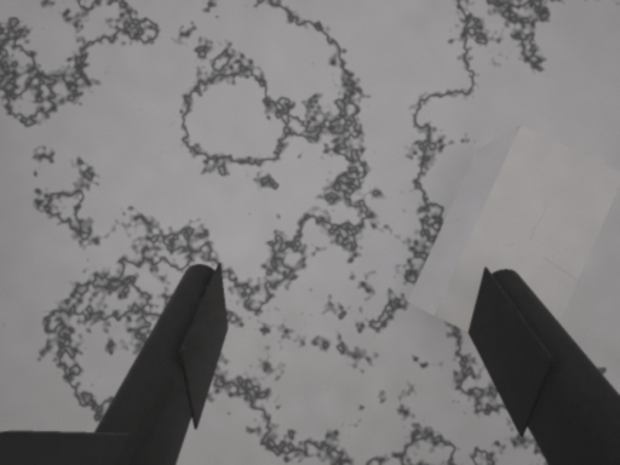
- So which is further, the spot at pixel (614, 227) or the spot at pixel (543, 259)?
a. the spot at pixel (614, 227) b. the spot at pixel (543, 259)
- a. the spot at pixel (614, 227)
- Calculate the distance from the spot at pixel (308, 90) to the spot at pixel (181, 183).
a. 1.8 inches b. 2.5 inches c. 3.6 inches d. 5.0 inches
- b. 2.5 inches
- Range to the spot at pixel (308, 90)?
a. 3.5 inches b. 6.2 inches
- b. 6.2 inches
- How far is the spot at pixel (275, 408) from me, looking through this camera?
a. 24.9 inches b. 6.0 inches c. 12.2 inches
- b. 6.0 inches
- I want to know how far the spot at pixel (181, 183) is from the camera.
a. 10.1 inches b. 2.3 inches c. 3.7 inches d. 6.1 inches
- d. 6.1 inches
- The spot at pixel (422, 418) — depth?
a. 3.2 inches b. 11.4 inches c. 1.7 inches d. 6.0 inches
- d. 6.0 inches
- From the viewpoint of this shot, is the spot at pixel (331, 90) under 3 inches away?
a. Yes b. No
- b. No
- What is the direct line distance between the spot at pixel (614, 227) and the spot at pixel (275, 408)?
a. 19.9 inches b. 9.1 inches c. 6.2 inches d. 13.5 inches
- c. 6.2 inches
